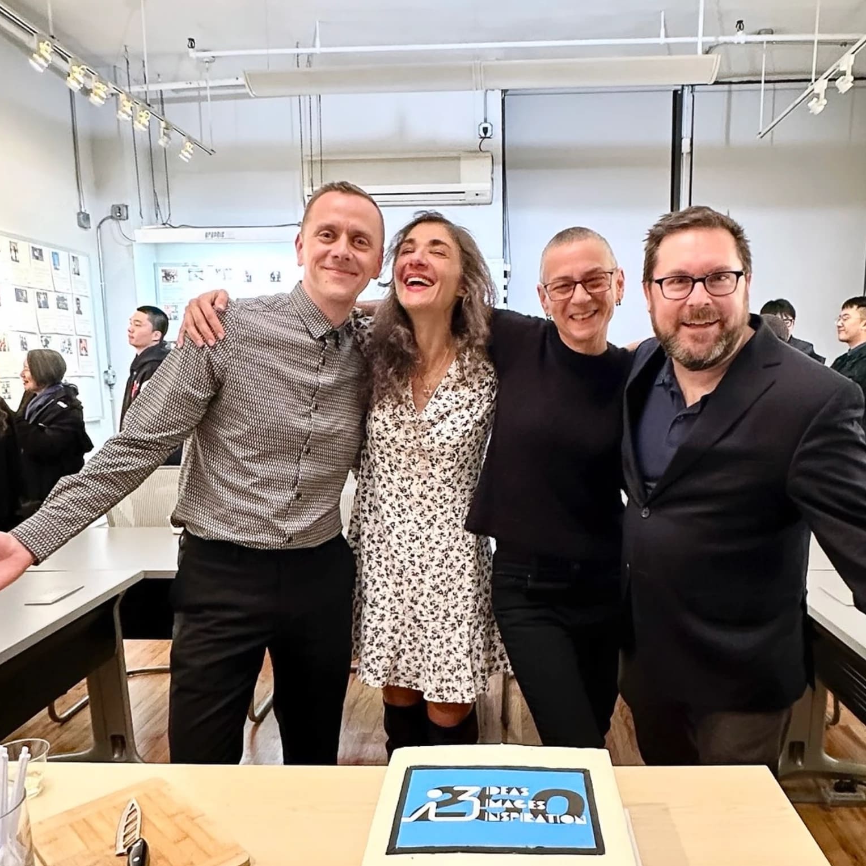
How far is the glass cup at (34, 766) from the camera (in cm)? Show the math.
Endpoints: (29, 737), (29, 797)
Physical size: about 8.9 cm
Size in the image = 797 - 737 = 60 px
Focal length: about 770 px
Distance = focal length * physical size / size in the image = 770 * 8.9 / 60 = 114.2 cm
